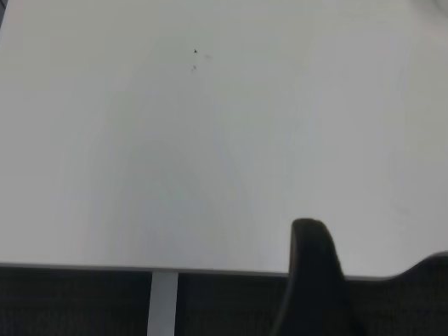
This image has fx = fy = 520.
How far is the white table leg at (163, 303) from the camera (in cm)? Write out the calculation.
Real span ~ 6.3 cm
Edges: (150, 302), (175, 304)
Span in pixels = sqrt((175 - 150)**2 + (304 - 302)**2) = 25 px
Distance = focal length * real span / span in pixels = 520 * 6.3 / 25 = 131.0 cm
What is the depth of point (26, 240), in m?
0.495
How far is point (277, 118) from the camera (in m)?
0.550
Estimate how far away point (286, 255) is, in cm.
48.6
